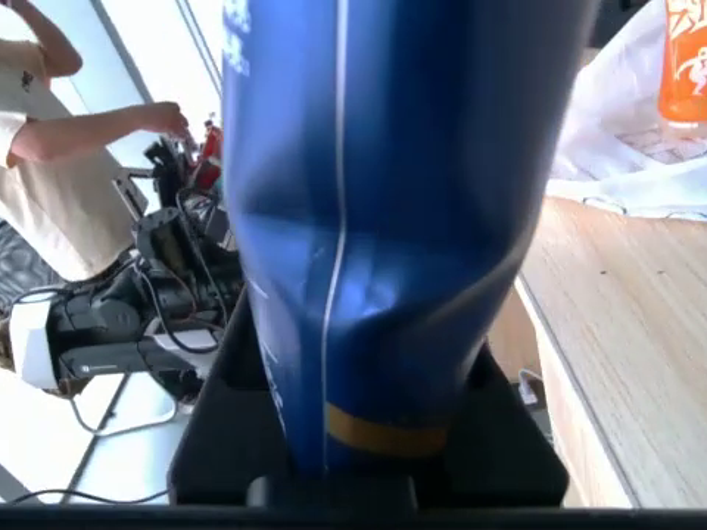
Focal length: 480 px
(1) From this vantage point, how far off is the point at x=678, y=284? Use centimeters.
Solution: Maybe 33.7 cm.
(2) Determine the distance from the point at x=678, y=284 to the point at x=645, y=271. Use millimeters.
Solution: Best guess: 23 mm.
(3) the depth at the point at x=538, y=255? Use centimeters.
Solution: Somewhere near 41.4 cm.
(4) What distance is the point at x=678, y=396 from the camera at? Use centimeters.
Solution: That's 27.6 cm.
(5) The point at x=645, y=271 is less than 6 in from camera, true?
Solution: No.
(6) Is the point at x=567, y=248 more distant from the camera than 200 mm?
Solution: Yes.
